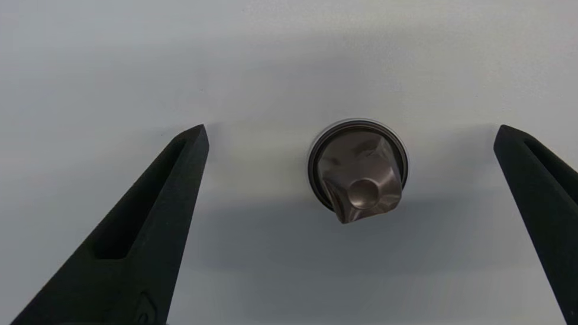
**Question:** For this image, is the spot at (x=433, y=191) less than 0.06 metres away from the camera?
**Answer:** no

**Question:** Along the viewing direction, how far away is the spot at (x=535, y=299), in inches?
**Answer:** 5.5 inches or so.

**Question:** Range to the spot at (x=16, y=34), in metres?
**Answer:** Around 0.135 metres.

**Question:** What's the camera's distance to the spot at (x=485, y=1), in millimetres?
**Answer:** 119 millimetres.

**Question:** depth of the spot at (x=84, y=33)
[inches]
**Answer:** Approximately 5.2 inches.

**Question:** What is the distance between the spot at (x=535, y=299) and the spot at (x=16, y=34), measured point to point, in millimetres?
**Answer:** My estimate is 209 millimetres.

